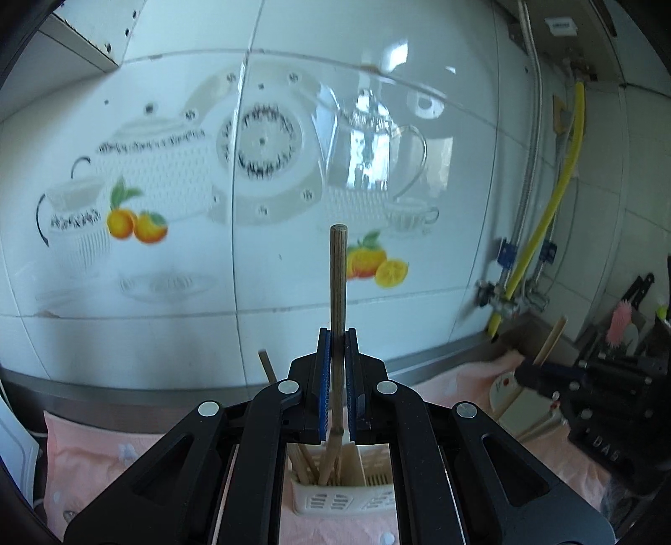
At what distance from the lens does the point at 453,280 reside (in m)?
0.351

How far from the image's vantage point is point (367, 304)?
0.303 meters

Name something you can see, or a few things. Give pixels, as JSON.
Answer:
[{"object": "white slotted holder", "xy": [323, 501]}, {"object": "upright wooden chopstick", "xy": [338, 277]}]

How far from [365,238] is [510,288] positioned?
13.01 inches

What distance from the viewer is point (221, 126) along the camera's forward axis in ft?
0.567

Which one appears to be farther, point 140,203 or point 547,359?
point 140,203

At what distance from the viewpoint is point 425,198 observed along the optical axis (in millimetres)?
276

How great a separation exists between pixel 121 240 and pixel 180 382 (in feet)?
0.590

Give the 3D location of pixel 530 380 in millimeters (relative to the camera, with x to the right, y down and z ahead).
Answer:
(129, 73, 126)

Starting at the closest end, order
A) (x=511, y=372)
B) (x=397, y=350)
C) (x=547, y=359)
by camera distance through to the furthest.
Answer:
(x=547, y=359), (x=397, y=350), (x=511, y=372)

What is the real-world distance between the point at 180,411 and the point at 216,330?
125mm

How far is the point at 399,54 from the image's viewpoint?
0.638 ft

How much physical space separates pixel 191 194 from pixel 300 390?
0.186 meters

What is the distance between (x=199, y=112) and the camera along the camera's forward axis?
160 mm

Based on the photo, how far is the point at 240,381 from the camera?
0.280 metres

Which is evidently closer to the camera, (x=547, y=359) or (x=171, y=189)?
(x=547, y=359)

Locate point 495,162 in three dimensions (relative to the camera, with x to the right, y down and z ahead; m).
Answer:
(0.226, -0.156, 0.297)

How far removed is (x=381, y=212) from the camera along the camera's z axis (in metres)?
0.261
